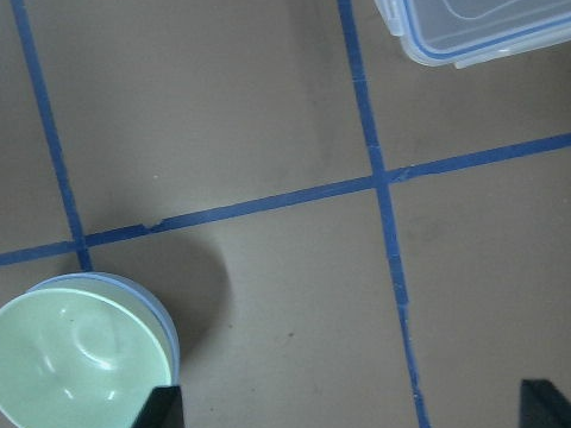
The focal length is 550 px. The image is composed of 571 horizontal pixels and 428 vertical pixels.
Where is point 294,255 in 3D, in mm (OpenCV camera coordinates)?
(7, 33, 440)

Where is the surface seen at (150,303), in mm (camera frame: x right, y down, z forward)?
(-97, 64, 403)

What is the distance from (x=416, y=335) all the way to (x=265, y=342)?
0.401 feet

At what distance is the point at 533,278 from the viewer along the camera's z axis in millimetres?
424

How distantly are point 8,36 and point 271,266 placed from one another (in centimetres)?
27.0

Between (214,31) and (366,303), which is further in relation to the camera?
(366,303)

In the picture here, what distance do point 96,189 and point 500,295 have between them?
32.9cm

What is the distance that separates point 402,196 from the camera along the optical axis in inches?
16.68

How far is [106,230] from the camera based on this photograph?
452mm

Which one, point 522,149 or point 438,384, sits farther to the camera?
point 438,384

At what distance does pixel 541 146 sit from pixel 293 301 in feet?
0.739

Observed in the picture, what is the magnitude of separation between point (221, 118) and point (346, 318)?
0.186 meters

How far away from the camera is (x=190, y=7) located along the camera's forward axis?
413 millimetres

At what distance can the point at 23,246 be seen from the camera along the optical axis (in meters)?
0.461

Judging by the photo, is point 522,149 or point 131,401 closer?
point 522,149

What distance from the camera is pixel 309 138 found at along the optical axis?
1.387ft

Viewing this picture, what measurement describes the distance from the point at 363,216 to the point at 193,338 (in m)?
0.172

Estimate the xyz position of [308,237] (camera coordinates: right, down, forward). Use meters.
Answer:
(0.018, 0.018, 0.437)

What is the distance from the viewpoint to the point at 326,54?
1.345 ft

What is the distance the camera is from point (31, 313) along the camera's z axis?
41.8 centimetres

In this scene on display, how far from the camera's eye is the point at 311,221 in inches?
17.10
